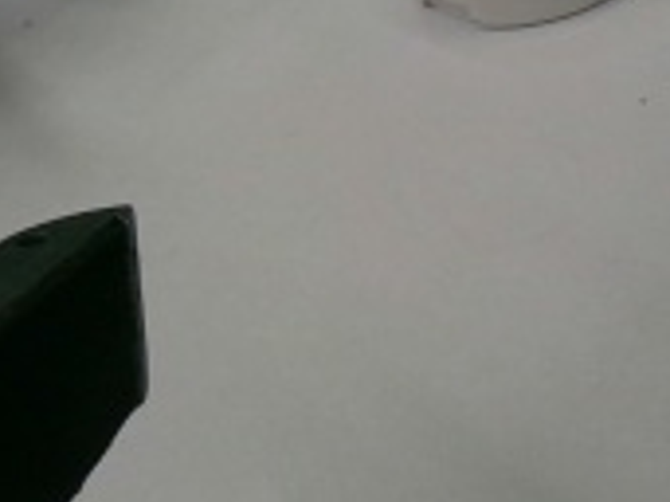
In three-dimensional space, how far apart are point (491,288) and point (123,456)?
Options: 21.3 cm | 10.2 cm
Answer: 10.2 cm
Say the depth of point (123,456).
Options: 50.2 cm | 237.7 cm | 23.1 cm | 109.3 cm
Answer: 23.1 cm
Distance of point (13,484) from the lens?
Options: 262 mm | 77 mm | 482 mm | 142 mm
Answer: 77 mm
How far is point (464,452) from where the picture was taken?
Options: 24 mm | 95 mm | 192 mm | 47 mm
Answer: 192 mm
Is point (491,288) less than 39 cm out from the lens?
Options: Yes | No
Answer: Yes
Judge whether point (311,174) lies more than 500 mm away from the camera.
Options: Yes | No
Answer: No
